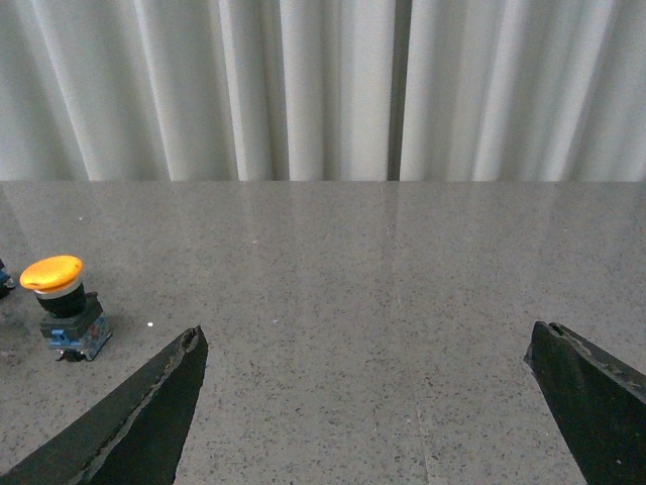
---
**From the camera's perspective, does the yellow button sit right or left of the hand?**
Left

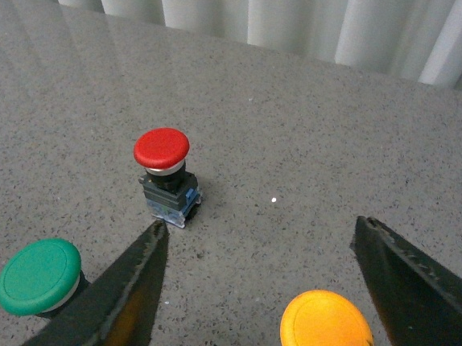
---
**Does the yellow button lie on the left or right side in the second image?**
Right

